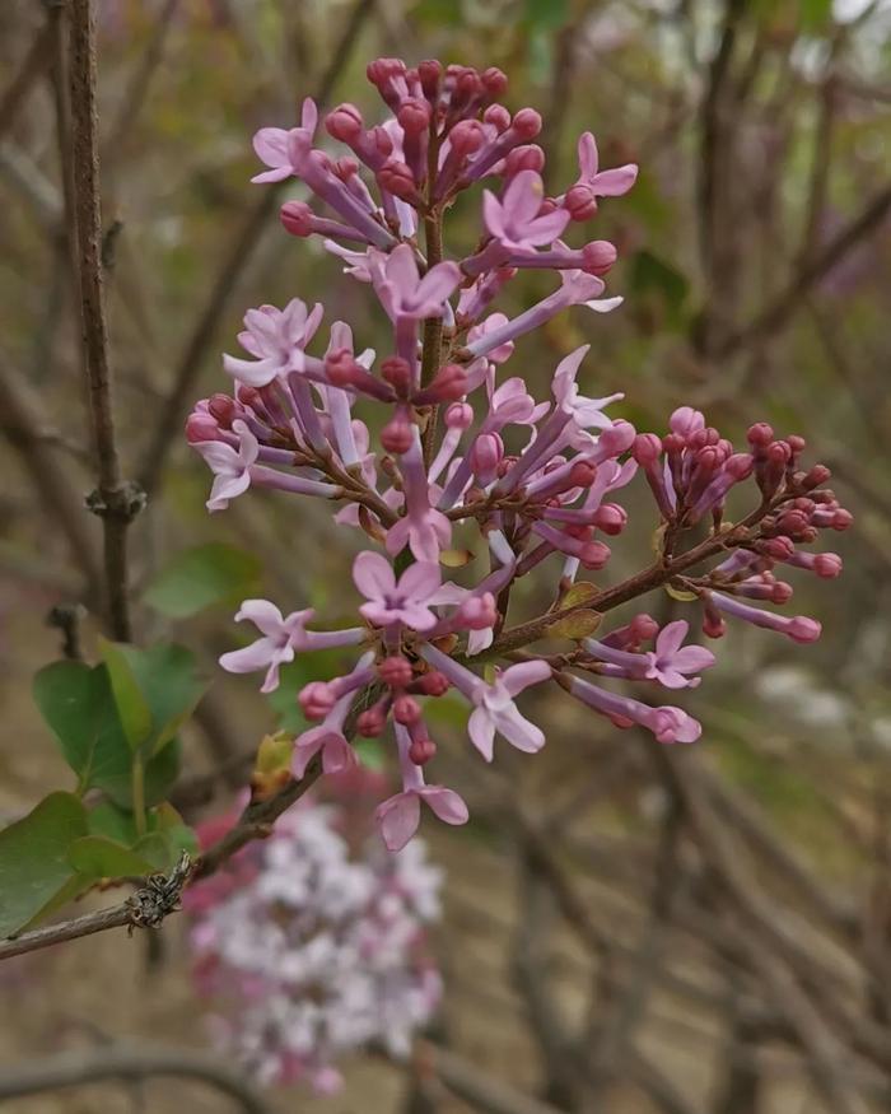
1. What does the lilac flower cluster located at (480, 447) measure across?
101mm
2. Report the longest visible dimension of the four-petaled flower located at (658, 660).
Approximately 19mm.
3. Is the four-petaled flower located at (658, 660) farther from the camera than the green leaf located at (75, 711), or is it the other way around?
The green leaf is more distant.
